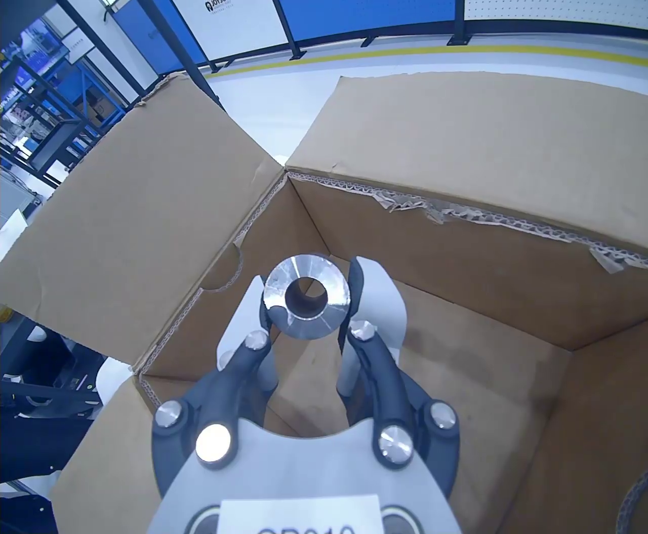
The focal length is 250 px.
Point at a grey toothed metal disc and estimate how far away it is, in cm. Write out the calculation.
Position in the image: (300, 316)
Endpoints: (263, 296), (349, 296)
Apparent size = 349 − 263 = 86 px
Physical size ≈ 3.7 cm
Depth = focal length × physical size ÷ apparent size = 250 × 3.7 ÷ 86 = 10.8 cm
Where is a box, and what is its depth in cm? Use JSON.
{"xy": [500, 195], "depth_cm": 14.5}
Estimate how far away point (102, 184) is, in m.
0.176
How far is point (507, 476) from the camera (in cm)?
19.4
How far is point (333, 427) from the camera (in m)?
0.260
